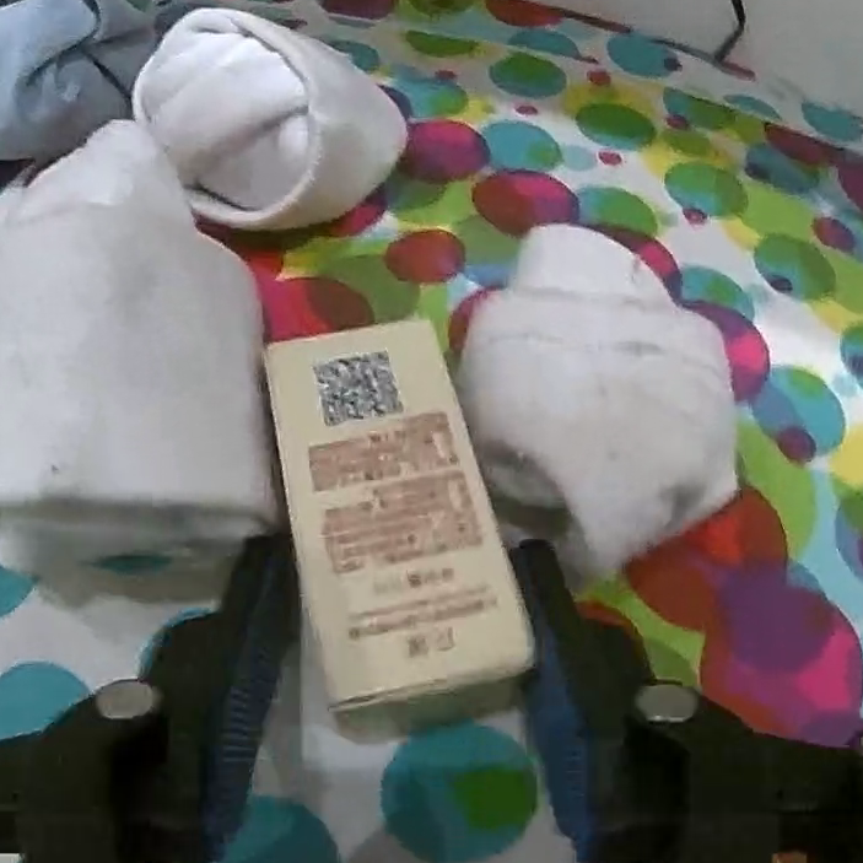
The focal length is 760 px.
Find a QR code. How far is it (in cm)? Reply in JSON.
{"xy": [356, 386], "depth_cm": 11.9}
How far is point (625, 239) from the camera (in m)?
0.182
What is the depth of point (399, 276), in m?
0.173
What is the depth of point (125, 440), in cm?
10.0
